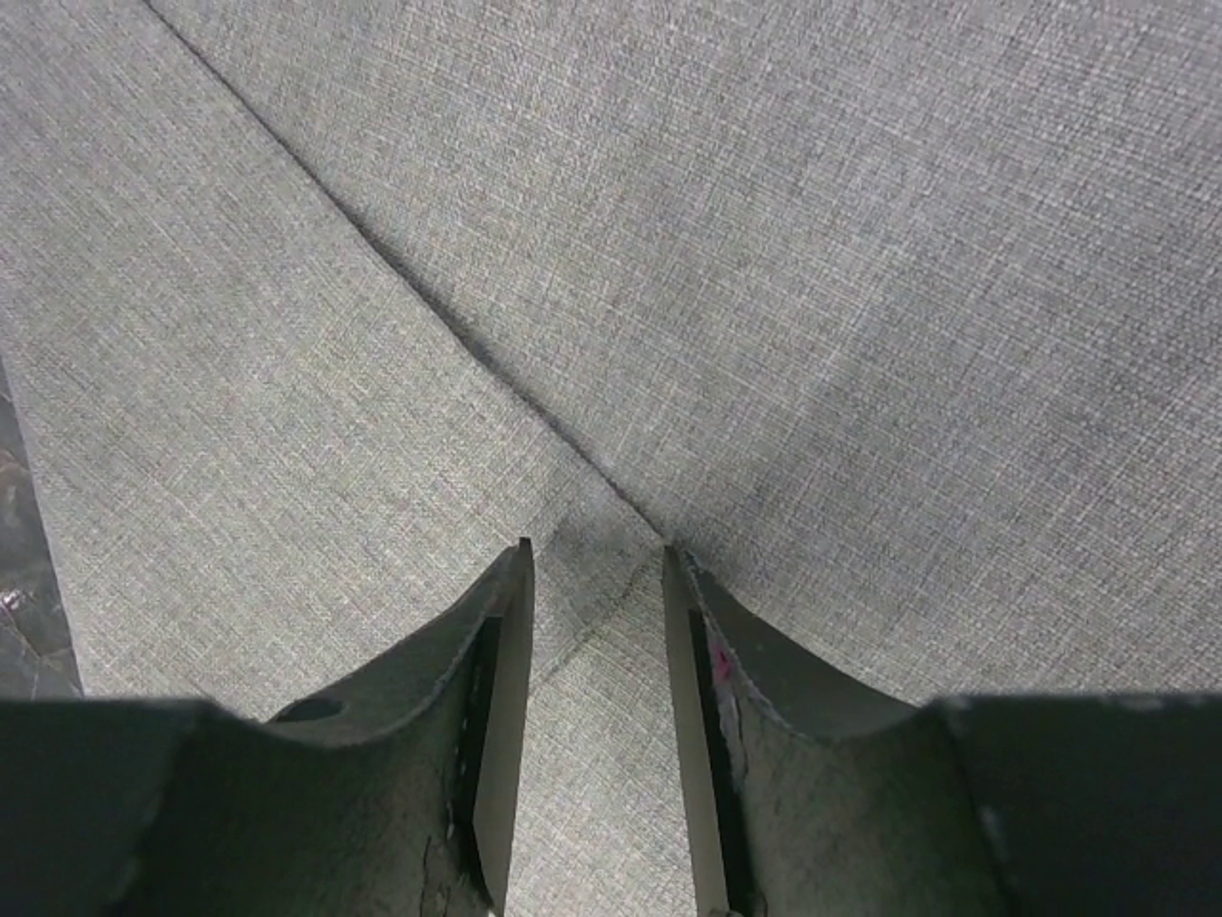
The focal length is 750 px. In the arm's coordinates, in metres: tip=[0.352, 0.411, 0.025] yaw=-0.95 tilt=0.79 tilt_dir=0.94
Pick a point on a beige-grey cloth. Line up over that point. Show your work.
Beige-grey cloth: pixel (825, 295)
Where the gripper would land: (610, 554)
Gap right in the image ≈ 0.042 m
Gap up in the image ≈ 0.051 m
Image right, in the arm's axes = (cos(yaw), sin(yaw)) = (cos(-0.95), sin(-0.95)) = (0.582, -0.813)
Image up, in the arm's axes = (-sin(yaw), cos(yaw)) = (0.813, 0.582)
Move = gap right × image right + gap up × image up = 0.042 × (0.582, -0.813) + 0.051 × (0.813, 0.582) = (0.066, -0.004) m
New position = tip + move = (0.352, 0.411) + (0.066, -0.004) = (0.418, 0.407) m
Length of the move = √(0.066² + (-0.004)²) = 0.066 m
Already lined up (within 0.02 m)? 0.066 ≥ 0.02, so no
